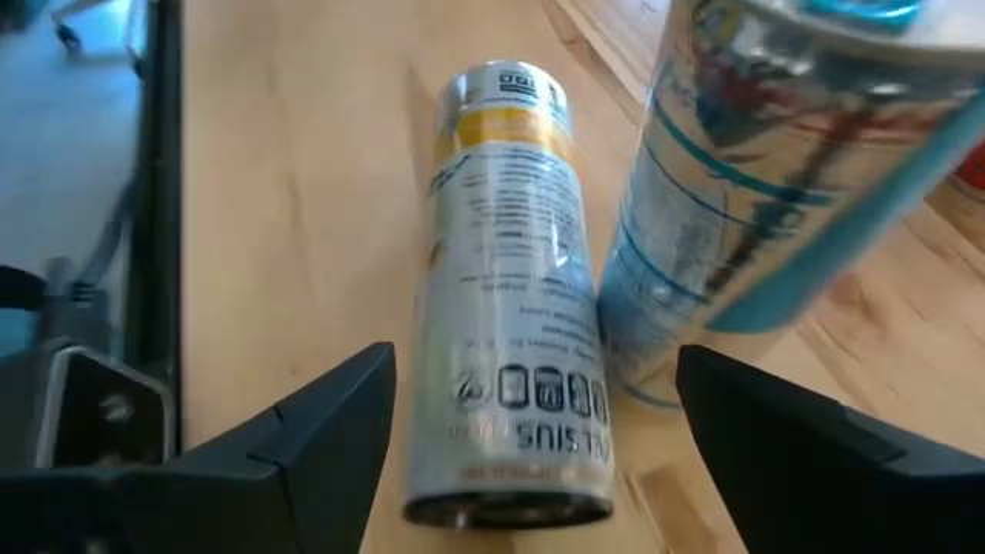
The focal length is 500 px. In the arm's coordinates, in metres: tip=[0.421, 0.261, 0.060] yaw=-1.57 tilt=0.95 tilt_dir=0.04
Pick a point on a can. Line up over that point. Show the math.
Can: pixel (511, 467)
Going straight down, the gripper lands at: (549, 384)
Gap right in the picture ~ -0.009 m
Gap up in the picture ~ -0.019 m
Picture right, in the arm's axes = (cos(yaw), sin(yaw)) = (cos(-1.57), sin(-1.57)) = (0.001, -1.000)
Picture up, in the arm's axes = (-sin(yaw), cos(yaw)) = (1.000, 0.001)
Move = gap right * picture right + gap up * picture up = -0.009 * (0.001, -1.000) + (-0.019) * (1.000, 0.001) = (-0.019, 0.009) m
Target = tip + move = (0.421, 0.261) + (-0.019, 0.009) = (0.402, 0.270) m
Length of the move = sqrt((-0.019)**2 + 0.009**2) = 0.021 m
Lined up before the move (within 0.02 m)? 0.021 >= 0.02, so no
